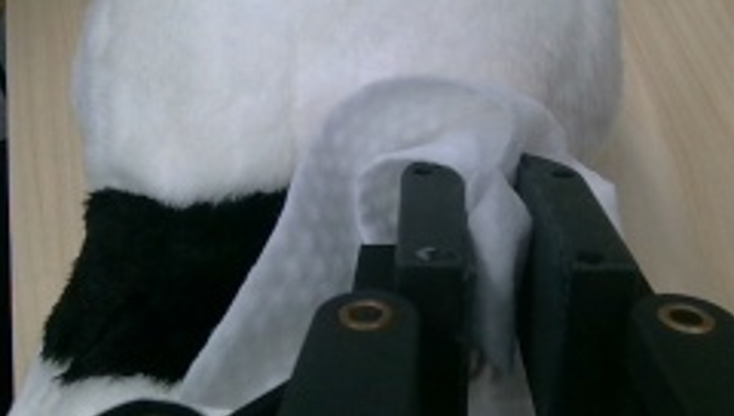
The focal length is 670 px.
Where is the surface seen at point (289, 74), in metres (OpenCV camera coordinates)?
(-0.016, -0.028, 0.138)

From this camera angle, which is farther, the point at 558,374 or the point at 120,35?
the point at 120,35

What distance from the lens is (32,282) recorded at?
27.3 centimetres

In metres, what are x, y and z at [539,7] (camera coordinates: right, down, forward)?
(0.039, -0.046, 0.146)

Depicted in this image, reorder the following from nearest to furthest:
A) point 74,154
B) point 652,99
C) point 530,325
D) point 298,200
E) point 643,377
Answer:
point 643,377 → point 530,325 → point 298,200 → point 652,99 → point 74,154

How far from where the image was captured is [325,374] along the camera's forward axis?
2.50 inches

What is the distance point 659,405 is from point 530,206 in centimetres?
3.8

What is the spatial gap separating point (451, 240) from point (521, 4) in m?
0.084

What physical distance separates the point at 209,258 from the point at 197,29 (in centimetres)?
4.7

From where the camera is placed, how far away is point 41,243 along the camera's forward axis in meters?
0.279

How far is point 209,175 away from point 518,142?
0.207ft

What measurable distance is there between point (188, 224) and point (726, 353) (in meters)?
0.103

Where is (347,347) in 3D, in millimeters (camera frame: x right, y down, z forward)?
(-2, 14, 67)

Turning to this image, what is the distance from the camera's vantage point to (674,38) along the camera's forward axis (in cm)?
27.5

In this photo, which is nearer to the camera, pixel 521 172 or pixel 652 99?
pixel 521 172

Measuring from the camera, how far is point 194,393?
0.105 m

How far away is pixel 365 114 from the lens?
4.56 inches

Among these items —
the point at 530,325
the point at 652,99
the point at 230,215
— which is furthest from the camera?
the point at 652,99

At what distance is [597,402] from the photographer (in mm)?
77

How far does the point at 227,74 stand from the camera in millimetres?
137

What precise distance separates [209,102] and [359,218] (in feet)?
0.152

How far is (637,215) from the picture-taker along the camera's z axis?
0.249m

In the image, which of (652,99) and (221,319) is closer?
(221,319)
